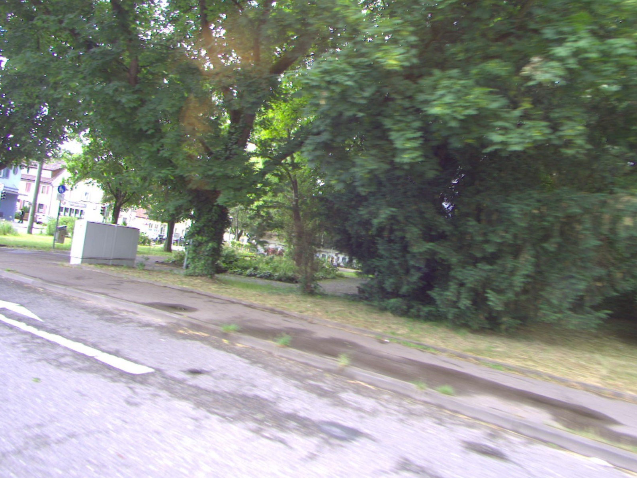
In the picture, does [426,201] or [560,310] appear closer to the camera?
[560,310]

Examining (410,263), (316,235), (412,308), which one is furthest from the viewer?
(316,235)

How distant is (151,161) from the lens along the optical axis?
1019 centimetres

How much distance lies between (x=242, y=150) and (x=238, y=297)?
4.03 meters

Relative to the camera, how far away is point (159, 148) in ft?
31.4

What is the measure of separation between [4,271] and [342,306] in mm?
7670

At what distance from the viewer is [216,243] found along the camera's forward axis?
12478 mm

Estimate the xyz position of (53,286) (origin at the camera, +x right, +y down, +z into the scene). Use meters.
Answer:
(-5.22, 0.91, 7.99)

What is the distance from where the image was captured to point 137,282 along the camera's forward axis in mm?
10024

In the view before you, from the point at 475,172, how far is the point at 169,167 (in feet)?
24.7

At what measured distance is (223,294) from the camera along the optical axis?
935 cm

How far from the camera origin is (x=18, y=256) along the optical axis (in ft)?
44.2

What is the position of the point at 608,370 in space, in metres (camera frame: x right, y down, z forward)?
(4.59, 1.99, 5.95)

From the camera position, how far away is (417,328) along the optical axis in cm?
809

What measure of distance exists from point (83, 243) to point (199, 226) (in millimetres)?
3605

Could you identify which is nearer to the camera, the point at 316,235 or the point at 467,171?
the point at 467,171

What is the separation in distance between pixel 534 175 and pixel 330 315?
5.12m

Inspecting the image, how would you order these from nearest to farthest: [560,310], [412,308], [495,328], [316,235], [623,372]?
[623,372]
[560,310]
[495,328]
[412,308]
[316,235]

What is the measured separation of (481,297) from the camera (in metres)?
7.90

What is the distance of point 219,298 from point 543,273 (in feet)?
22.5

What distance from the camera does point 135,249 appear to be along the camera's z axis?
46.2ft

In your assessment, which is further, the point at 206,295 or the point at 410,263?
the point at 206,295

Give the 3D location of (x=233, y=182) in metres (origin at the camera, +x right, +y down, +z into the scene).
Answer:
(-2.45, -1.58, 11.60)
